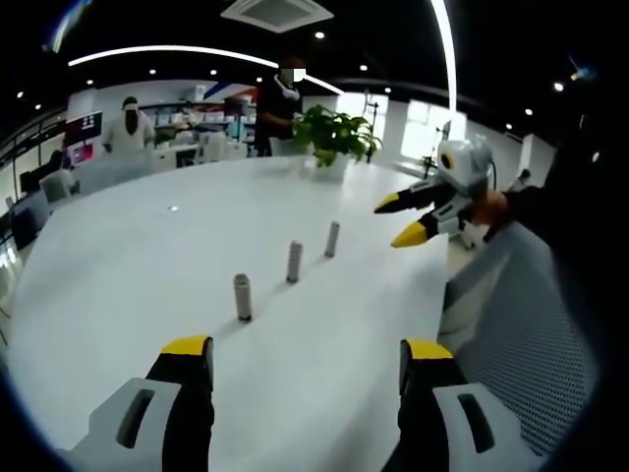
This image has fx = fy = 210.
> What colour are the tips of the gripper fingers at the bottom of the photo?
The tips of the gripper fingers are yellow.
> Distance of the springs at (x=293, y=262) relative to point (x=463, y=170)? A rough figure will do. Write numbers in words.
twenty-five centimetres
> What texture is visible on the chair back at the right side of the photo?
A fine mesh texture
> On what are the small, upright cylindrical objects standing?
On the white table
